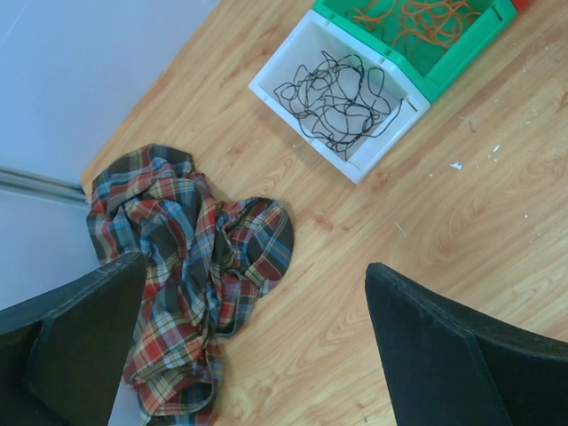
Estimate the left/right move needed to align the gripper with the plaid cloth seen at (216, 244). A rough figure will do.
left 0.05 meters

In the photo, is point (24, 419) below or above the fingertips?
below

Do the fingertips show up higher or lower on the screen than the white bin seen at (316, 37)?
lower

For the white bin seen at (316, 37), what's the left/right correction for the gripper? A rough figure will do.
right 0.07 meters

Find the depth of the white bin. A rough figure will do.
approximately 0.48 meters

